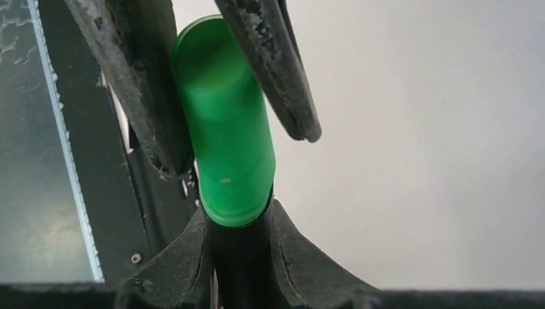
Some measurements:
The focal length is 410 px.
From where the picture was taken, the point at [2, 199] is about 420 mm away.
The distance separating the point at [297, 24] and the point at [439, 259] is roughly 244 mm.
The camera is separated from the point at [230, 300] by 110 mm.
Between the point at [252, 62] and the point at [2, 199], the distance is 462 mm.
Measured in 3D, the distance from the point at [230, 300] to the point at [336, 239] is 266 mm.
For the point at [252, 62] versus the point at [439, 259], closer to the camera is the point at [252, 62].
